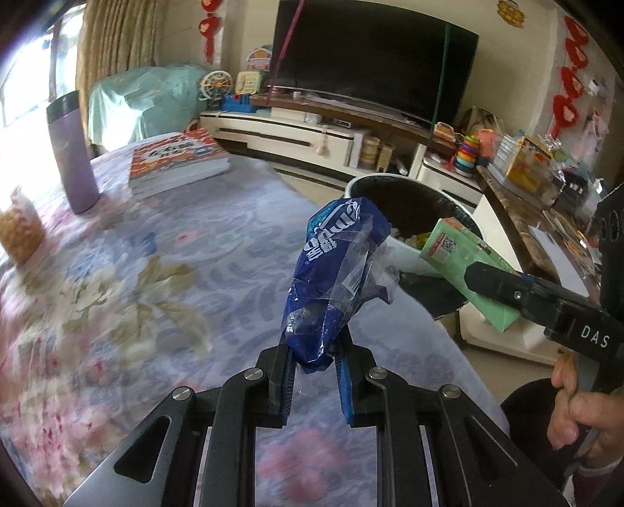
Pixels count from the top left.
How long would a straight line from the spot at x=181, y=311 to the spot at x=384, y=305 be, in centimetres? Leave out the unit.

17

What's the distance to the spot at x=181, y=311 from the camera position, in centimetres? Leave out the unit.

17

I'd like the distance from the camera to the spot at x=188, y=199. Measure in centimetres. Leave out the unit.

28

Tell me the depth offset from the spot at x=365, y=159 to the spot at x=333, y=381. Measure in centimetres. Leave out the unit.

-112

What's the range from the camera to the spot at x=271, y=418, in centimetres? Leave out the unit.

6

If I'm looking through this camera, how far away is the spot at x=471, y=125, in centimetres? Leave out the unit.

104

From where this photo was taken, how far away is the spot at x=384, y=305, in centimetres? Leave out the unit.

20

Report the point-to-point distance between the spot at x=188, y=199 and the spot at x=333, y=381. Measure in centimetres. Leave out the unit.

28

